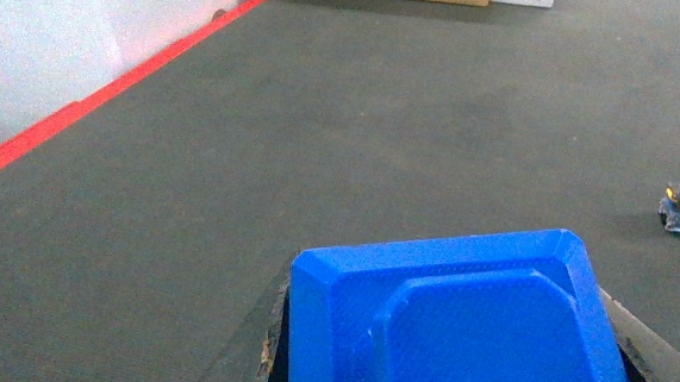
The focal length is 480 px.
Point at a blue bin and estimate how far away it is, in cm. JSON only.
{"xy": [473, 333], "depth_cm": 6.5}
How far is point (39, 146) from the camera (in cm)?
60.9
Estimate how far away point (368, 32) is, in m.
0.966
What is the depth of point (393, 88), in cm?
76.0
